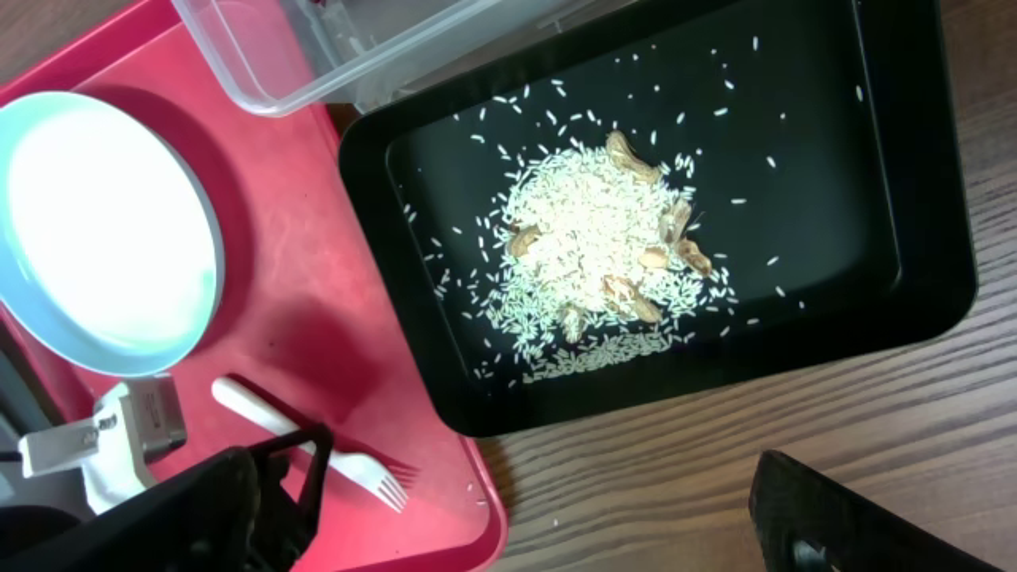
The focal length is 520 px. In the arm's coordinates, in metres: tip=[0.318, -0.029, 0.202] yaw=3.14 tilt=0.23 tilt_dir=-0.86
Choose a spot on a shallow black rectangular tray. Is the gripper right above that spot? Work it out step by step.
Shallow black rectangular tray: at (855, 212)
Where the gripper would land: (560, 255)
Gap right in the image ≈ 0.149 m
Gap up in the image ≈ 0.028 m
Image right, in the arm's axes = (cos(yaw), sin(yaw)) = (cos(3.14), sin(3.14)) = (-1.000, 0.002)
Image up, in the arm's axes = (-sin(yaw), cos(yaw)) = (-0.002, -1.000)
Move = gap right × image right + gap up × image up = 0.149 × (-1.000, 0.002) + 0.028 × (-0.002, -1.000) = (-0.149, -0.028) m
Goal = tip + move = (0.318, -0.029) + (-0.149, -0.028) = (0.169, -0.057) m
Distance to move = √((-0.149)² + (-0.028)²) = 0.152 m
Lined up (within 0.02 m)? 0.152 ≥ 0.02, so no
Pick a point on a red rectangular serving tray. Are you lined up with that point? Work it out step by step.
Red rectangular serving tray: at (305, 334)
Where the gripper would land: (560, 255)
Gap right in the image ≈ -0.166 m
Gap up in the image ≈ -0.059 m
Image right, in the arm's axes = (cos(yaw), sin(yaw)) = (cos(3.14), sin(3.14)) = (-1.000, 0.002)
Image up, in the arm's axes = (-sin(yaw), cos(yaw)) = (-0.002, -1.000)
Move = gap right × image right + gap up × image up = -0.166 × (-1.000, 0.002) + (-0.059) × (-0.002, -1.000) = (0.166, 0.059) m
Goal = tip + move = (0.318, -0.029) + (0.166, 0.059) = (0.484, 0.030) m
Distance to move = √(0.166² + 0.059²) = 0.176 m
Lined up (within 0.02 m)? 0.176 ≥ 0.02, so no
